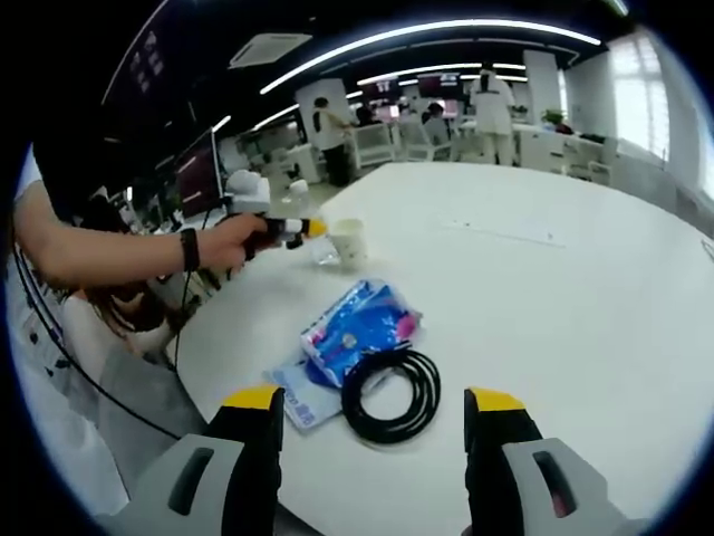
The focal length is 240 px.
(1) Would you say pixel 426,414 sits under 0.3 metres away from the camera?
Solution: yes
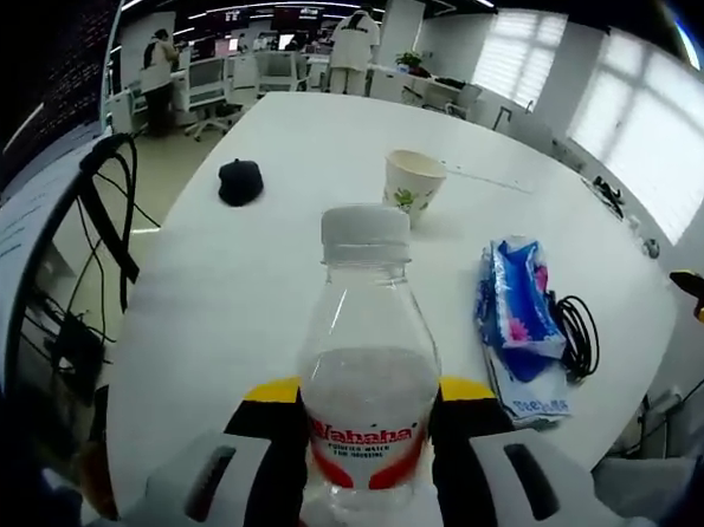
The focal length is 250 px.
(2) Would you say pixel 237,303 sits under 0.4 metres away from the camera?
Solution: yes
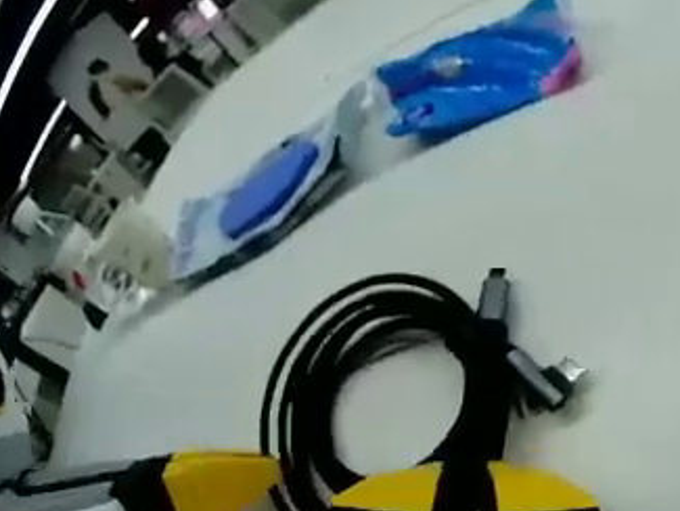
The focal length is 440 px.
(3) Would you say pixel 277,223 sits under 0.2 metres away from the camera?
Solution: no
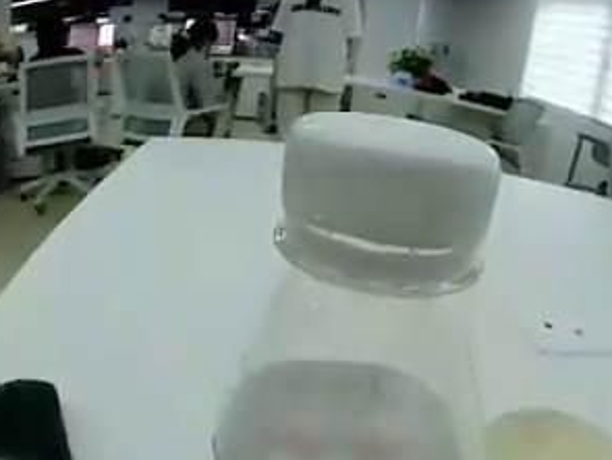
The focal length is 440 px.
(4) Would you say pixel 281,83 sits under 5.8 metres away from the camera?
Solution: yes
